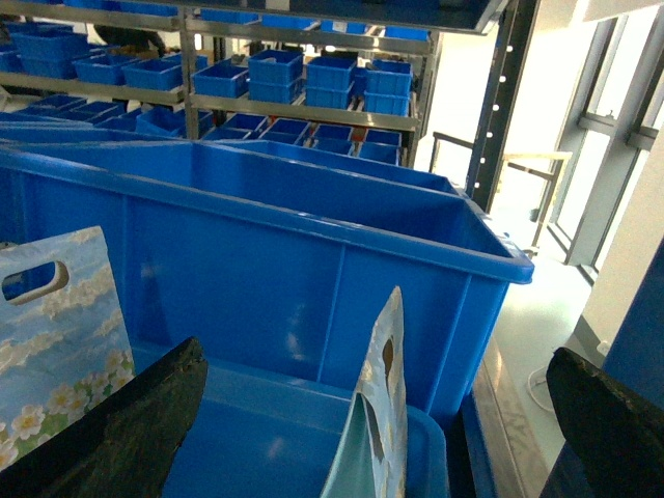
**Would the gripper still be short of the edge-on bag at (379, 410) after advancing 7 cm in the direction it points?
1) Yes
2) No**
2) No

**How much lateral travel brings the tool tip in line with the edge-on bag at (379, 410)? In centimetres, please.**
0.6 cm to the right

